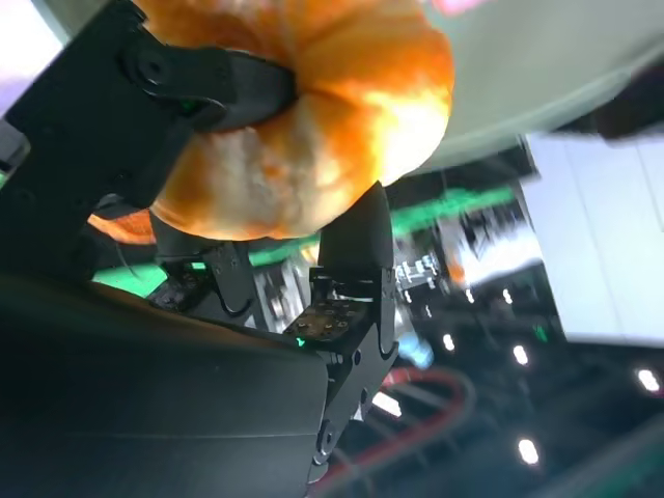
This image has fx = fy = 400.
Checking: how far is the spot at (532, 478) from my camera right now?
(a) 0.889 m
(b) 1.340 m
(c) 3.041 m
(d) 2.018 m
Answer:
(c) 3.041 m
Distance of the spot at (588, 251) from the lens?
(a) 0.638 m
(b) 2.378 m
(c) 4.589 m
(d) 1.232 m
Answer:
(b) 2.378 m
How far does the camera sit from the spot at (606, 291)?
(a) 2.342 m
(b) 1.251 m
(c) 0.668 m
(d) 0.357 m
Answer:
(a) 2.342 m
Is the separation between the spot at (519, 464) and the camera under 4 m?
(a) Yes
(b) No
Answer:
(a) Yes
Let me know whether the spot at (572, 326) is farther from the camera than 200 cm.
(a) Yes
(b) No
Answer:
(a) Yes
